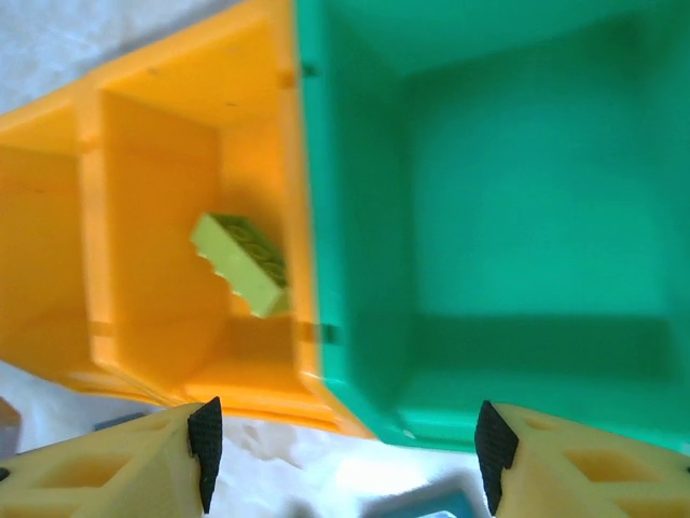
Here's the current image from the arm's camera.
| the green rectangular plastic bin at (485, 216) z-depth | 19.0 cm. |
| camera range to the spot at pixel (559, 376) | 17.4 cm. |
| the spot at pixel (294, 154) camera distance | 14.7 cm. |
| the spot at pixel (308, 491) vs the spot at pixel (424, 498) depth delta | 3.3 cm. |
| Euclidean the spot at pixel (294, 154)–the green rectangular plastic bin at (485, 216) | 9.3 cm. |
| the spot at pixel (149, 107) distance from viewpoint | 21.8 cm. |
